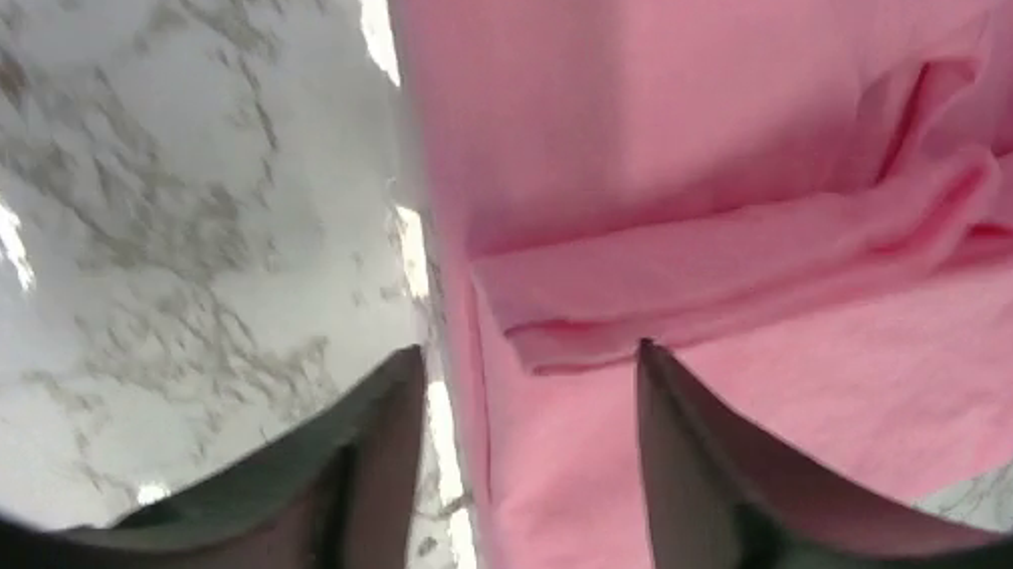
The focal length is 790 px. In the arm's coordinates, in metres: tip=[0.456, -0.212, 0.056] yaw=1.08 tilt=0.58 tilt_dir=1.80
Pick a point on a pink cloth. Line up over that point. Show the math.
Pink cloth: pixel (758, 43)
Where the gripper would land: (456, 271)
Gap right in the picture: about 0.076 m
Gap up in the picture: about 0.043 m
Picture right, in the arm's axes = (cos(yaw), sin(yaw)) = (cos(1.08), sin(1.08)) = (0.471, 0.882)
Picture up, in the arm's axes = (-sin(yaw), cos(yaw)) = (-0.882, 0.471)
Move = gap right * picture right + gap up * picture up = 0.076 * (0.471, 0.882) + 0.043 * (-0.882, 0.471) = (-0.002, 0.087) m
Goal = tip + move = (0.456, -0.212) + (-0.002, 0.087) = (0.454, -0.125) m
Distance to move = sqrt((-0.002)^2 + 0.087^2) = 0.087 m
Already lined up (within 0.02 m)? 0.087 >= 0.02, so no
